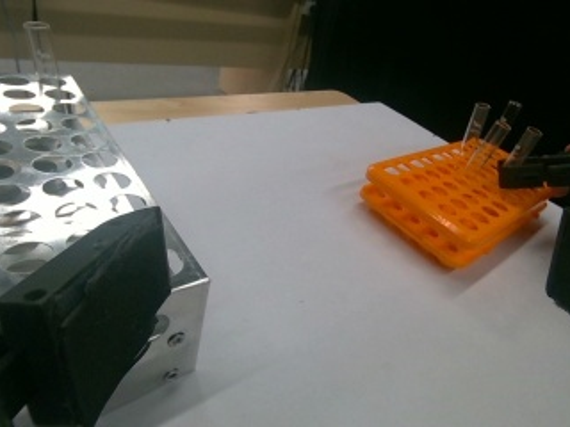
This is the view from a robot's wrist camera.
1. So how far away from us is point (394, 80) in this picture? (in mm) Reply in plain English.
1385 millimetres, roughly.
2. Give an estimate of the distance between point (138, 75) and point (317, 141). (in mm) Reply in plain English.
Around 2150 millimetres.
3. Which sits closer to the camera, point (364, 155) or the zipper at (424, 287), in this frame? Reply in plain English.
I don't see any zipper in this image.
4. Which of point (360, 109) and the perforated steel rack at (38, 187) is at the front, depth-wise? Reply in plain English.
I'd say the perforated steel rack at (38, 187).
